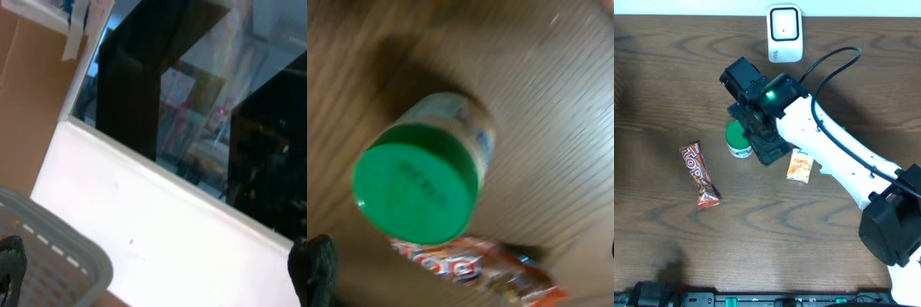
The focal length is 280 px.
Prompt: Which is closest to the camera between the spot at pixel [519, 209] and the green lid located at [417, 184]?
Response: The green lid located at [417, 184]

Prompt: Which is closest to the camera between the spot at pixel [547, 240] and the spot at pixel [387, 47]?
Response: The spot at pixel [387, 47]

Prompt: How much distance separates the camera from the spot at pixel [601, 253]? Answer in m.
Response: 0.233 m

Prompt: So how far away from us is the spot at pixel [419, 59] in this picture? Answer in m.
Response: 0.193 m

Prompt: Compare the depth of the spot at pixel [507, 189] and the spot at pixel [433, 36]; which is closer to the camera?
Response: The spot at pixel [433, 36]

